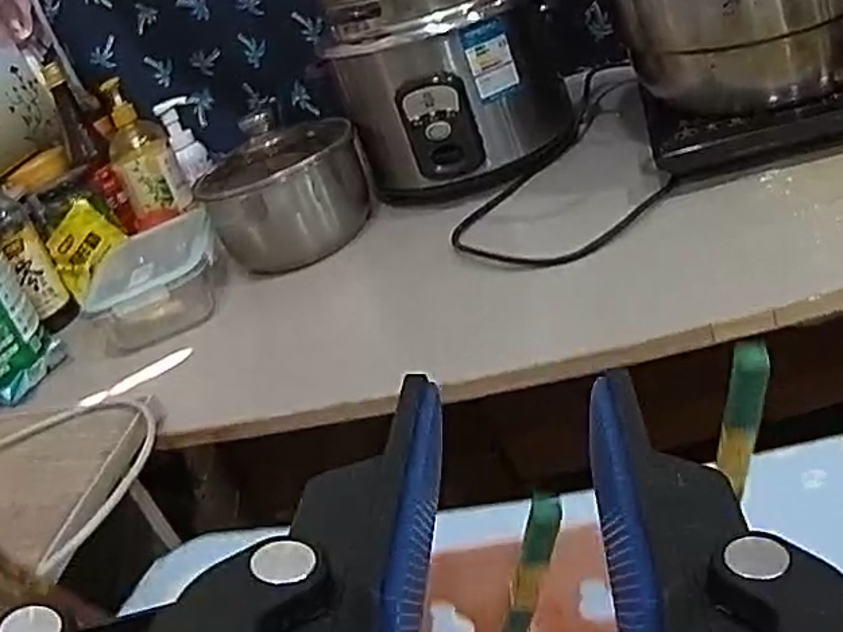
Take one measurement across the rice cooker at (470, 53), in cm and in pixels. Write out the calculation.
Real size ~ 23.3 cm
Opposite edges: (338, 98), (546, 28)
Apparent size = sqrt((546 - 338)**2 + (98 - 28)**2) = 219 px
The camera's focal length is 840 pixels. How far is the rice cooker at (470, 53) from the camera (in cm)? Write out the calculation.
Depth = focal length * real size / apparent size = 840 * 23.3 / 219 = 89.4 cm
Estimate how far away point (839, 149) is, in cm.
72.0
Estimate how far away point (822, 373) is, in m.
0.685
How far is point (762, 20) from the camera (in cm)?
68.5
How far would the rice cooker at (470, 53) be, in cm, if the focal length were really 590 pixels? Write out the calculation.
Depth = focal length * real size / apparent size = 590 * 23.3 / 219 = 62.8 cm
